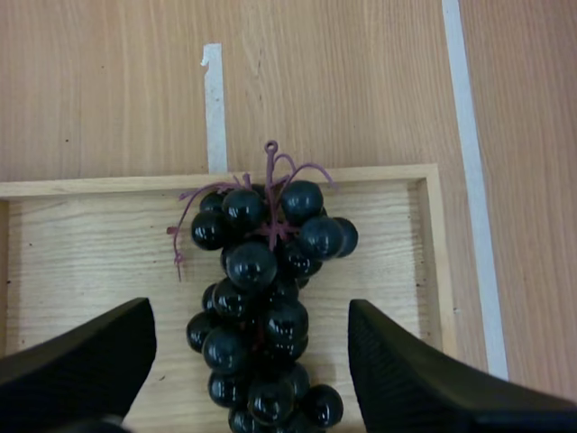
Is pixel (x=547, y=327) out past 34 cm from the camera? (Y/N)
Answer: N
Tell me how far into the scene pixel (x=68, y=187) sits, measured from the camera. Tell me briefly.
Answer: Maybe 19.2 cm.
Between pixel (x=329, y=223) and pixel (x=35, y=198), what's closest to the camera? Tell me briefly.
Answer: It looks like pixel (x=329, y=223) is nearer.
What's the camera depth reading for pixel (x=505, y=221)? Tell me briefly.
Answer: Close to 22.2 cm.
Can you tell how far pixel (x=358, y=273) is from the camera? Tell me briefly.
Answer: That's 20.8 cm.
